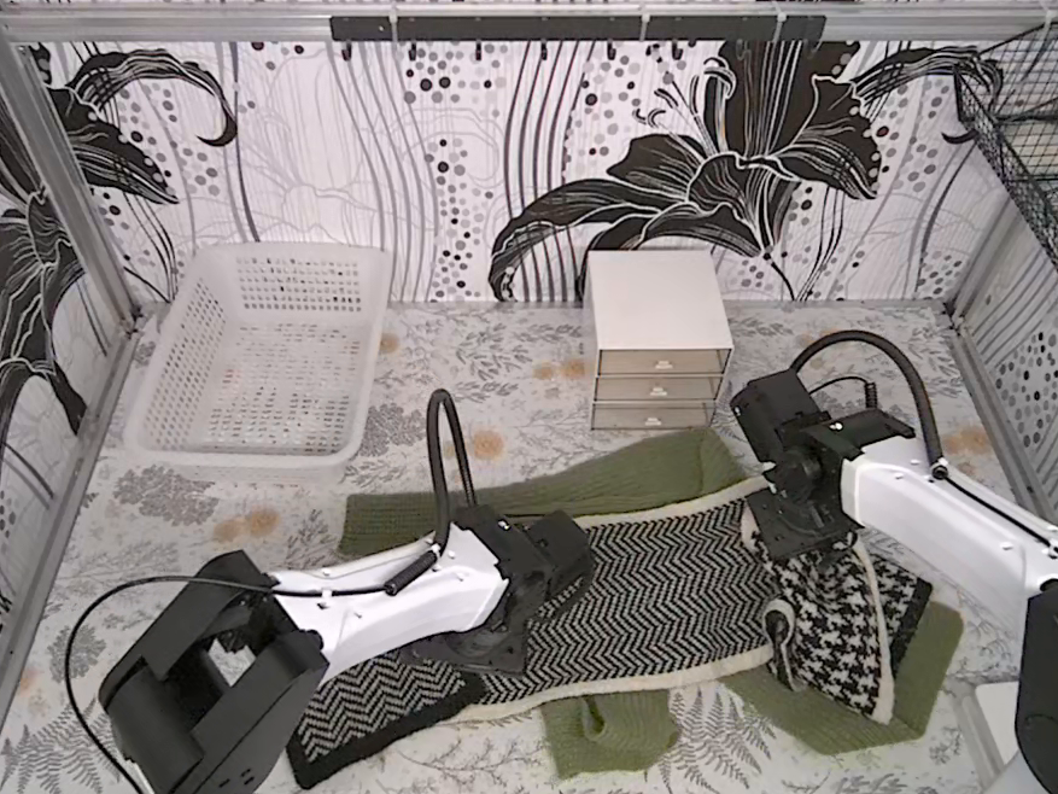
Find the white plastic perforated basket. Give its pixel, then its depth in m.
(255, 354), 1.169 m
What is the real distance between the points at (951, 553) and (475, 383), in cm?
68.1
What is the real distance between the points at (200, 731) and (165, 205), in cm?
83.7
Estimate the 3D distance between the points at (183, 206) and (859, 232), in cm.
89.5
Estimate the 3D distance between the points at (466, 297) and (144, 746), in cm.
86.0
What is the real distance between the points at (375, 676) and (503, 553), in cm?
30.1
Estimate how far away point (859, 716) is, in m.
0.829
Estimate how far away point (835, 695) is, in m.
0.831
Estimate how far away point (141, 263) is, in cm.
121.5
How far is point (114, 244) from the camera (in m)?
1.178
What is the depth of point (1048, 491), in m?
1.086
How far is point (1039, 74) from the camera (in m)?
0.980
